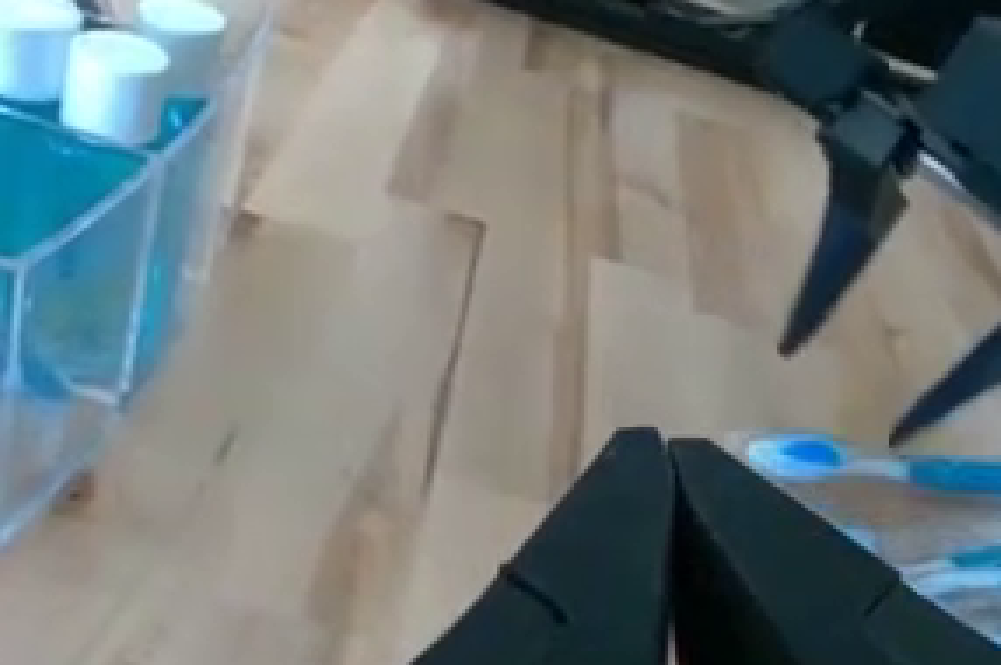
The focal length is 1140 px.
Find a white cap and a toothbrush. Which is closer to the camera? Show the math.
White cap: pixel (113, 85), depth ≈ 26.4 cm
Toothbrush: pixel (799, 460), depth ≈ 37.7 cm
Compare the depths: 26.4 < 37.7
Closer: white cap
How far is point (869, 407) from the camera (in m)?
0.428
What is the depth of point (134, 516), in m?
0.275
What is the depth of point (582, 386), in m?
0.382
